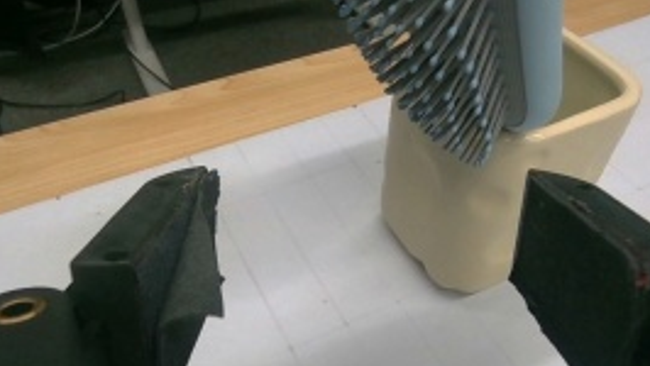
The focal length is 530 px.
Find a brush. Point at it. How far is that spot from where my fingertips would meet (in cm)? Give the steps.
Where the fingertips would meet: at (363, 219), depth ≈ 10.8 cm
Brush: at (453, 10), depth ≈ 12.8 cm
Forward = object depth - fingertip depth = 12.8 - 10.8 = 2.0 cm
Right of the fingertips ≈ 2.3 cm
Down from the fingertips ≈ -5.1 cm
Total distance = sqrt(forward^2 + right^2 + down^2) = sqrt(2.0^2 + 2.3^2 + (-5.1)^2) = 5.9 cm
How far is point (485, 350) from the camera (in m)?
0.256
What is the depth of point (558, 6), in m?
0.141
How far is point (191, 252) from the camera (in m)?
0.099
